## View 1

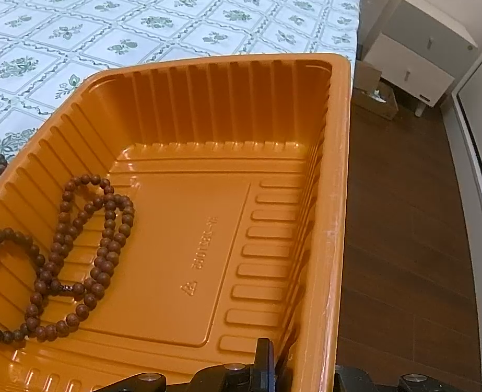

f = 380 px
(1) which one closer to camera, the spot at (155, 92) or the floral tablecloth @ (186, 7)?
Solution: The spot at (155, 92)
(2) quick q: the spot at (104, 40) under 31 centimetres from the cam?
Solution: No
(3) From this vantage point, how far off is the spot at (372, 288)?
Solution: 101.6 centimetres
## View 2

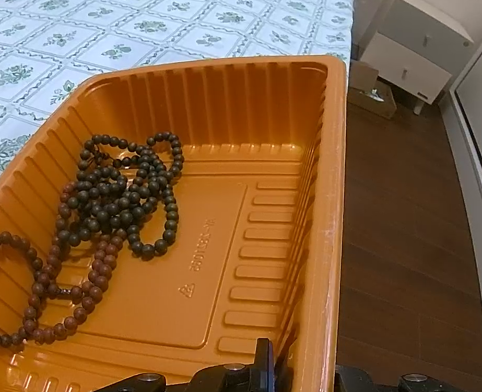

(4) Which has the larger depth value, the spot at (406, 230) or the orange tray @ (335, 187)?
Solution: The spot at (406, 230)
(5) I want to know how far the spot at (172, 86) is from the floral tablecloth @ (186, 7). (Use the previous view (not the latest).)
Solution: 35.2 centimetres
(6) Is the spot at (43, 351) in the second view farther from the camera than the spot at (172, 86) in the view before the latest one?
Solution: No
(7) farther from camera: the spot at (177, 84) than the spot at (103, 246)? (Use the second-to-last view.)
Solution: Yes
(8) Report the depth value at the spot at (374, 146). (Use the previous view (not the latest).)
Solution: 147.0 centimetres
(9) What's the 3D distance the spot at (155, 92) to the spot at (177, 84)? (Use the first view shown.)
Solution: 2.1 centimetres
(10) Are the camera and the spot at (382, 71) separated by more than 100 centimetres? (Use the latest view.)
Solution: Yes
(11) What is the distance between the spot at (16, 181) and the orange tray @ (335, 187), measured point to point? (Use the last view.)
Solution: 19.9 centimetres
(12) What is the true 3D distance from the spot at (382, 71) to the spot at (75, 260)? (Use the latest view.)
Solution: 170.7 centimetres
